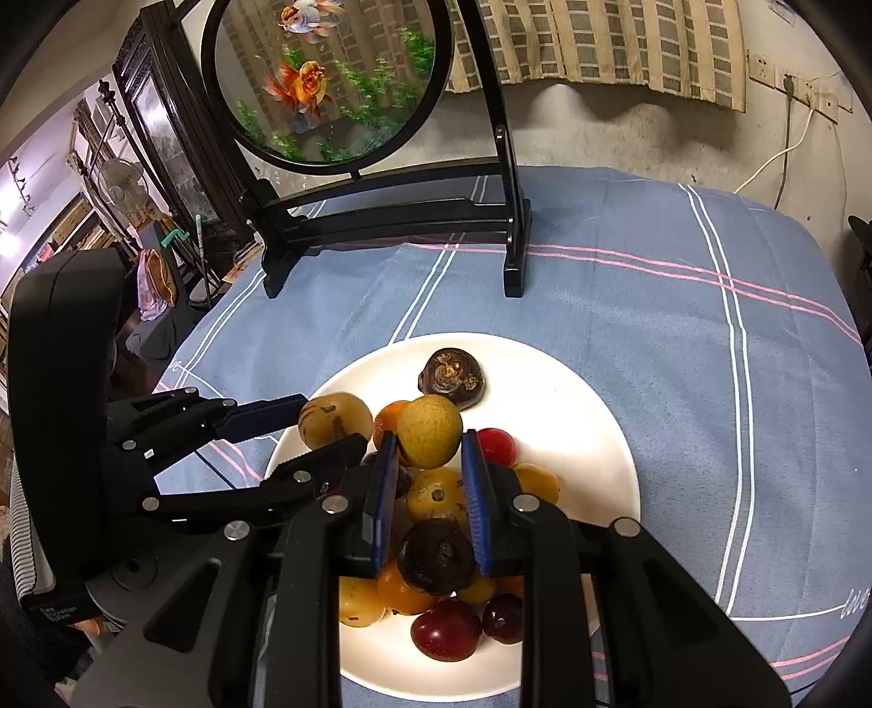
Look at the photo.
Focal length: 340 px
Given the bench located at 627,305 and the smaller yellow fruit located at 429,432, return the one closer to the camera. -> Closer: the smaller yellow fruit
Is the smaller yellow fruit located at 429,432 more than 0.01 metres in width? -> yes
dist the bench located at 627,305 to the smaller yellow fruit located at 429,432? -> Around 0.23 metres.
